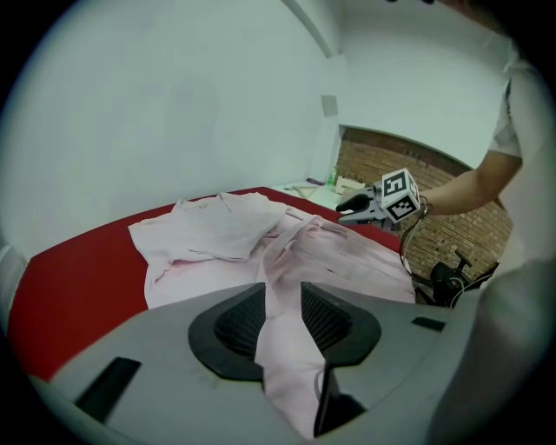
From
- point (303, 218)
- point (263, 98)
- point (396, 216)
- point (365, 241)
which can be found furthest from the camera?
point (263, 98)

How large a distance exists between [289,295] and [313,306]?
12.5cm

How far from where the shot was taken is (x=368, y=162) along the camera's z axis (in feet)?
3.856

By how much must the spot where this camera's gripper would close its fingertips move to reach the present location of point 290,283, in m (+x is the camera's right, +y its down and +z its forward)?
(0.007, 0.056, 0.100)

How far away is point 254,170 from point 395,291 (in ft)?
2.559

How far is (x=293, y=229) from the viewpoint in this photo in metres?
0.331

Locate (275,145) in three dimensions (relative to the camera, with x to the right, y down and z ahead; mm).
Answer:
(-37, -470, 772)

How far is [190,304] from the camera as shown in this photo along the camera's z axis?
57 mm

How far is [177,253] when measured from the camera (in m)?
0.209

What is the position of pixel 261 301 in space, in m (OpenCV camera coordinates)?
(-0.016, 0.063, 0.091)

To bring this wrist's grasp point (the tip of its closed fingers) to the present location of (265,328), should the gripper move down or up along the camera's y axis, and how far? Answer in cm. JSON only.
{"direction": "down", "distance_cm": 8.8}

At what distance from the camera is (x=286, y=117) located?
740mm

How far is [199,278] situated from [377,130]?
157.8cm

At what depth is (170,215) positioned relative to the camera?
0.332 metres

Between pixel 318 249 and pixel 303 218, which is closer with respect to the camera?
pixel 318 249

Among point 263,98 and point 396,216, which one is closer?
point 396,216

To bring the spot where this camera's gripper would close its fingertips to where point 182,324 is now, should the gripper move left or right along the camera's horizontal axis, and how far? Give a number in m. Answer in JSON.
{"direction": "left", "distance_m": 0.051}

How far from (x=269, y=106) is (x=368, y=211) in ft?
2.459

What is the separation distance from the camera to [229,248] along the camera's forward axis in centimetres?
26.3

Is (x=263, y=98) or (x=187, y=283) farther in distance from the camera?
(x=263, y=98)

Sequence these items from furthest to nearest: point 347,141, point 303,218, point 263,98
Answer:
point 347,141 → point 263,98 → point 303,218

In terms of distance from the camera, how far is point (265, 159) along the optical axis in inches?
29.61

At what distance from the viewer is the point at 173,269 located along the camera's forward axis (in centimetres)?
18.2

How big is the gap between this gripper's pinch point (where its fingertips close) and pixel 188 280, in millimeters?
176

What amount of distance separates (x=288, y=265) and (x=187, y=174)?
1.664 feet

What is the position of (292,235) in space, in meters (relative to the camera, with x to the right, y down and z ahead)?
(0.026, 0.040, 0.311)

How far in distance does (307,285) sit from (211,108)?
653mm
